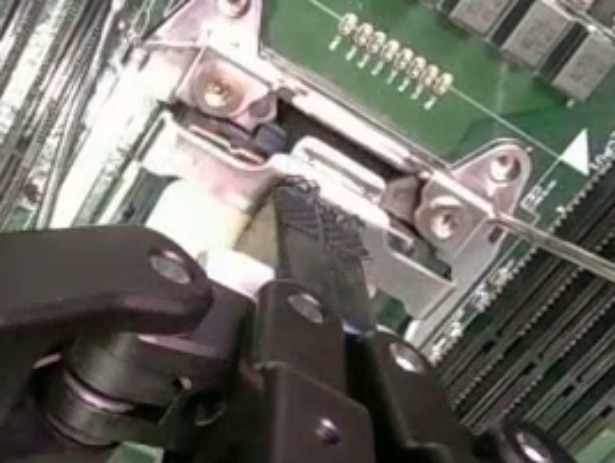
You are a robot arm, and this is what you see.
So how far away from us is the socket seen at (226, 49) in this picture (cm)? Along the camera's viewing axis, the socket seen at (226, 49) is 15.1 centimetres out.
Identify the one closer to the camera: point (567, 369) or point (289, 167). Out of point (567, 369) and point (289, 167), closest to the camera is point (289, 167).
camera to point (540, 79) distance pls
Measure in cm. Point (540, 79) sits 16.0 centimetres from the camera.
